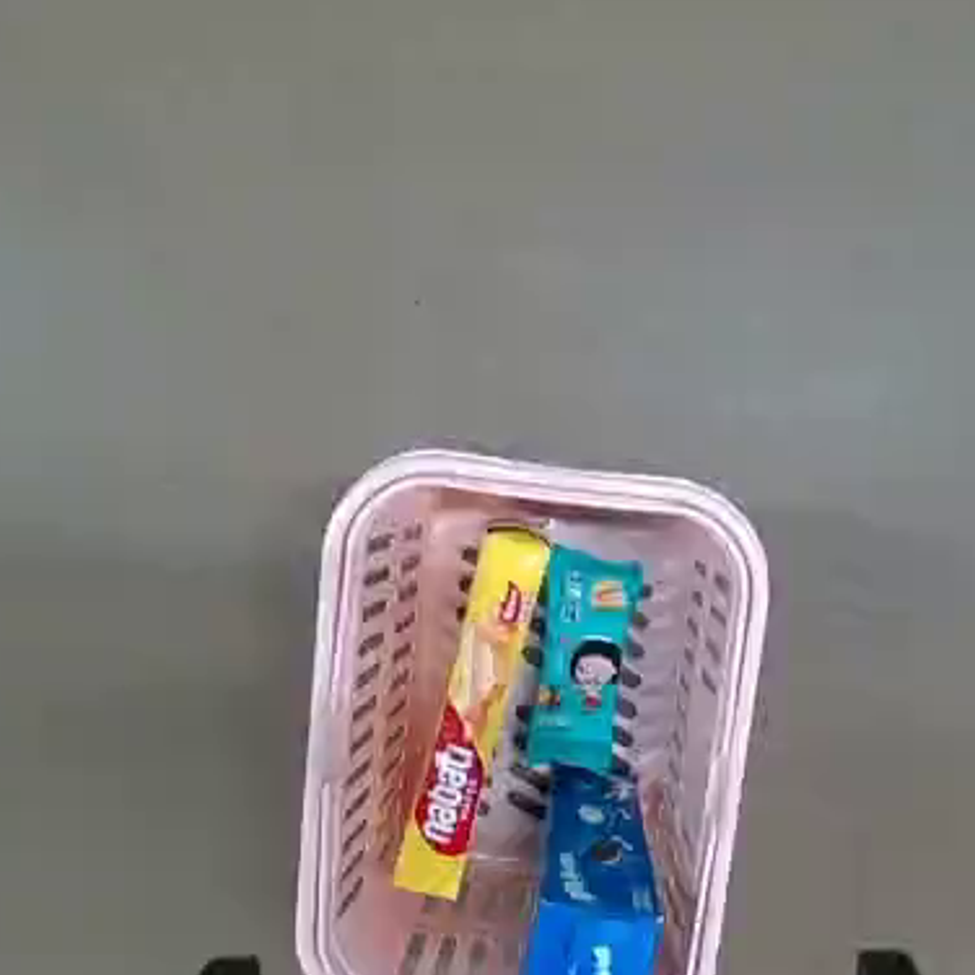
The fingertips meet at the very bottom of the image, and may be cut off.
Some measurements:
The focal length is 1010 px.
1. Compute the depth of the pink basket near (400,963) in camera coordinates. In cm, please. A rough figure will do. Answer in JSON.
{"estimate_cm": 52}
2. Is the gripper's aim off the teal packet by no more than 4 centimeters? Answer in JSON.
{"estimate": true}
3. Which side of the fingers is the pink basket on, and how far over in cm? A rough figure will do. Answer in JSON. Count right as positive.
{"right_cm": -11}
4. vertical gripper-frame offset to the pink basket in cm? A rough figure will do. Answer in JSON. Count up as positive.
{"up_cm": -17}
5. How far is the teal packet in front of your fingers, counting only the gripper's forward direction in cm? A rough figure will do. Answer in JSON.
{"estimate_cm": 42}
